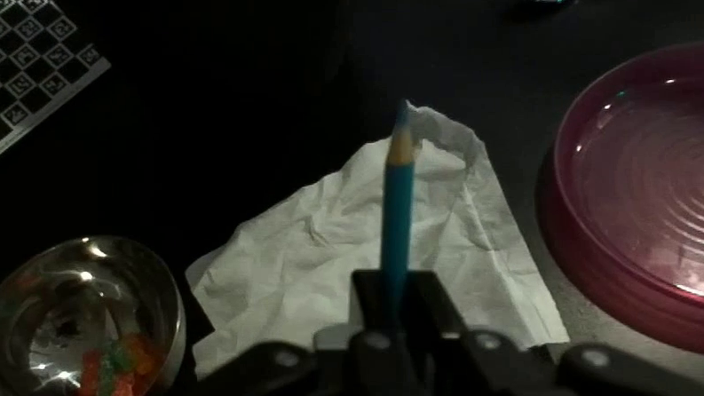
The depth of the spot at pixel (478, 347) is 5.1 inches.
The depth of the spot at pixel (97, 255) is 13.7 inches.
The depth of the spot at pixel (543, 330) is 13.3 inches.
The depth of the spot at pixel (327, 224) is 16.2 inches.
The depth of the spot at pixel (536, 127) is 17.4 inches.
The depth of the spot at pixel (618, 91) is 17.1 inches.
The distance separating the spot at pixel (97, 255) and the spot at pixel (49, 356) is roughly 2.5 inches.
